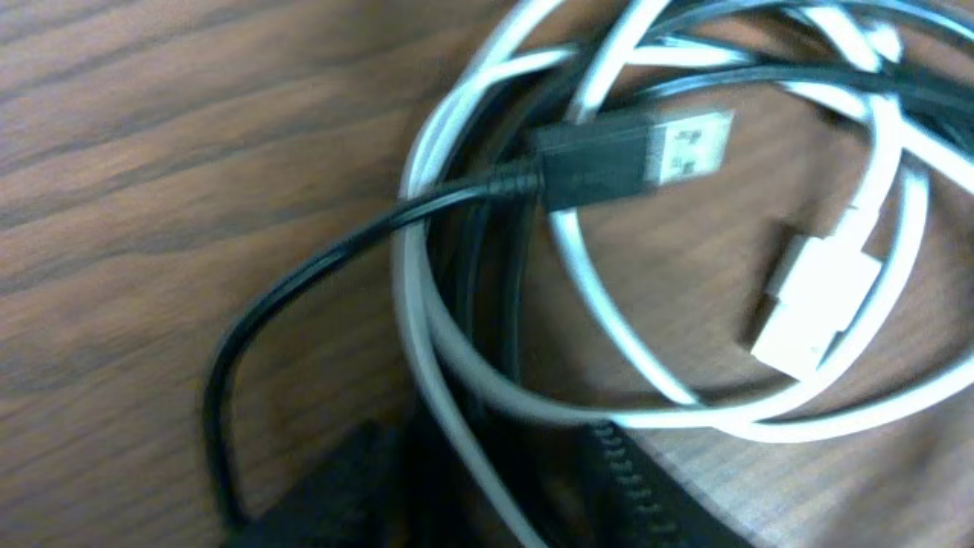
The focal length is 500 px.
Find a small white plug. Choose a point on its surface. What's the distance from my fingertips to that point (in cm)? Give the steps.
Where the fingertips would meet: at (485, 449), depth ≈ 9.5 cm
Small white plug: at (824, 279), depth ≈ 10.1 cm
Ahead = object depth - fingertip depth = 10.1 - 9.5 = 0.6 cm
Right of the fingertips ≈ 6.9 cm
Down from the fingertips ≈ -3.3 cm
Total distance = √(ahead² + right² + down²) = √(0.6² + 6.9² + (-3.3)²) = 7.7 cm
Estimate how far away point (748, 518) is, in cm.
9.8
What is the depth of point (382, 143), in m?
0.106
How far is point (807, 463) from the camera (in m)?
0.100
